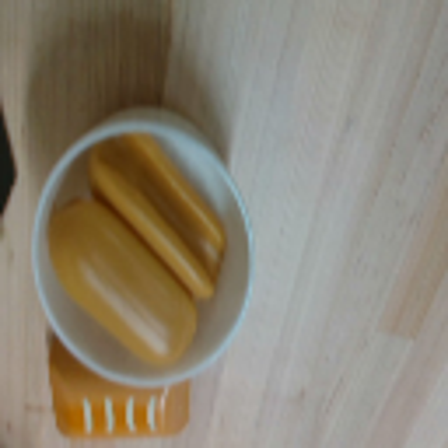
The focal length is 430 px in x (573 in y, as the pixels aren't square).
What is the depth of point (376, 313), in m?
0.30
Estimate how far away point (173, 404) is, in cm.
29.4
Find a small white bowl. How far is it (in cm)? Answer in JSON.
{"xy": [218, 316], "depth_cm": 24.6}
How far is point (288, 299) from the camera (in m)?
0.29
